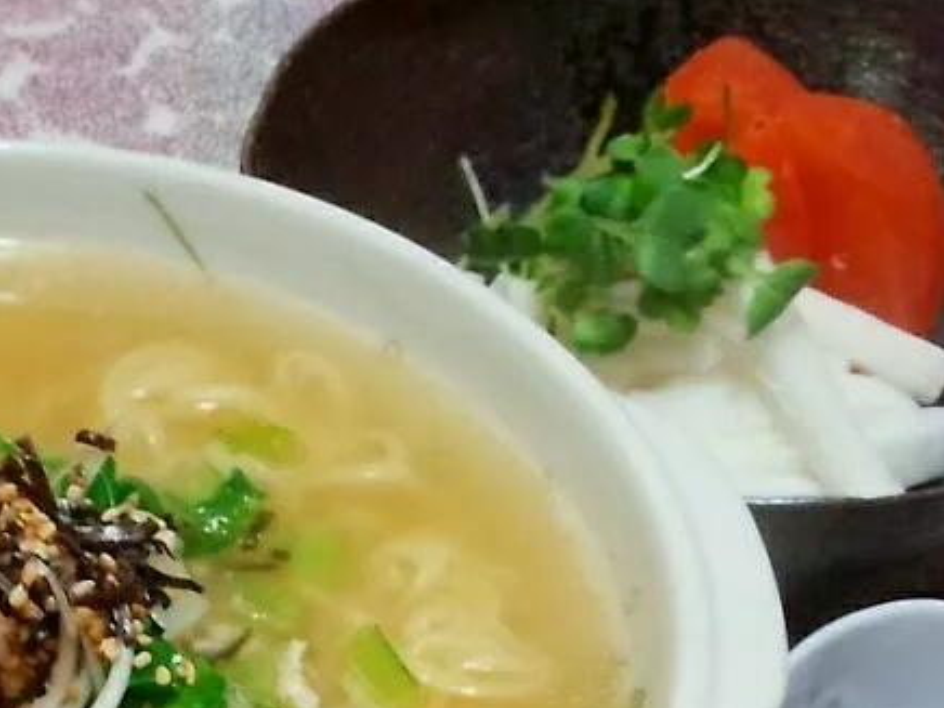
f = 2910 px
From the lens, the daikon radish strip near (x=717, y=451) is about 50.2 centimeters away.
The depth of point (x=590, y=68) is 55.5 centimeters.
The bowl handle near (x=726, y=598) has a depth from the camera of 38.5 centimeters.
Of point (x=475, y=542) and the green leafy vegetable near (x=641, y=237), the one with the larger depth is the green leafy vegetable near (x=641, y=237).
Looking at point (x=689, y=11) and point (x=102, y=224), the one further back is point (x=689, y=11).
